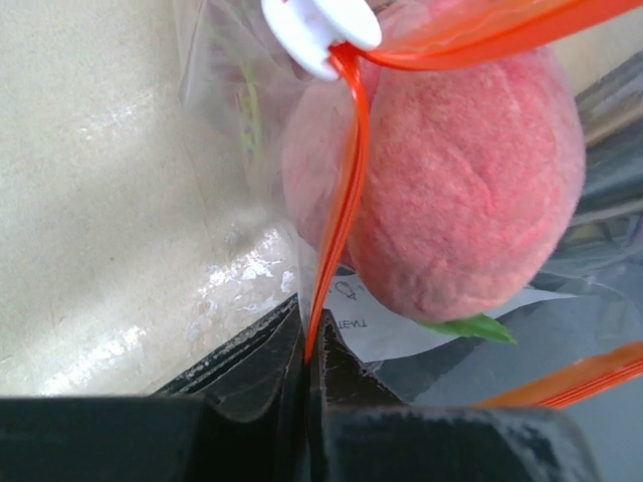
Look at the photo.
[request] Let me know whether the spot at (486, 243) is farther from the camera than 30 centimetres.
[reply] No.
[request] The spot at (486, 243) and the spot at (64, 167): distance (centimeters)?
[reply] About 20.5 centimetres.
[request] In terms of distance to the camera, which is greater: the spot at (469, 295) or the spot at (514, 380)?
[reply] The spot at (514, 380).
[request] What is the distance between the camera and the spot at (64, 167) (centimeters)?
[reply] About 22.0 centimetres.
[request] Say whether the spot at (623, 418) sits closer to the lens than the spot at (380, 428) does.
[reply] No.
[request] Give me the range from the camera to the spot at (503, 26). In centimeters, please.
[reply] About 9.5 centimetres.
